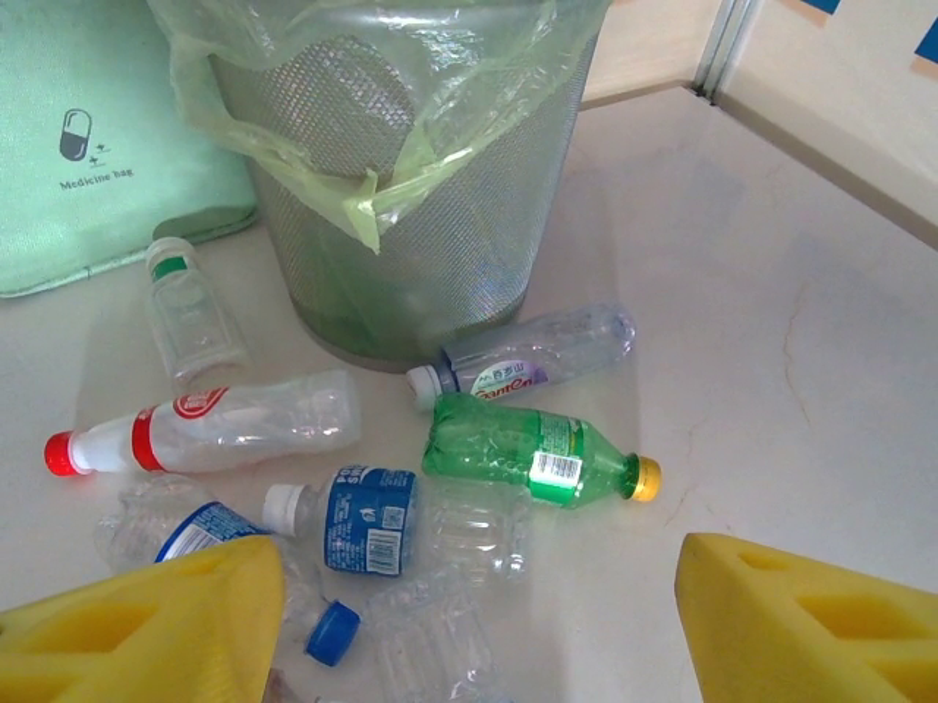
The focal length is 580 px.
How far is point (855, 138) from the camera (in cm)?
72.6
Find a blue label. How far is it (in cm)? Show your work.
Pixel: (370, 498)
Edge pixels: (361, 571), (374, 467)
Span in pixels = sqrt((374 - 361)^2 + (571 - 467)^2) = 105 px
True span: about 6.0 cm
Distance from the camera = focal length * true span / span in pixels = 580 * 6.0 / 105 = 33.1 cm
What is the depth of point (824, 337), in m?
0.524
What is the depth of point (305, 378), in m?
0.389
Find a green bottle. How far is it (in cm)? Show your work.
Pixel: (554, 454)
Edge pixels: (431, 429), (659, 484)
Span in pixels = sqrt((659 - 431)^2 + (484 - 429)^2) = 235 px
True span: about 15.8 cm
Distance from the camera = focal length * true span / span in pixels = 580 * 15.8 / 235 = 39.0 cm
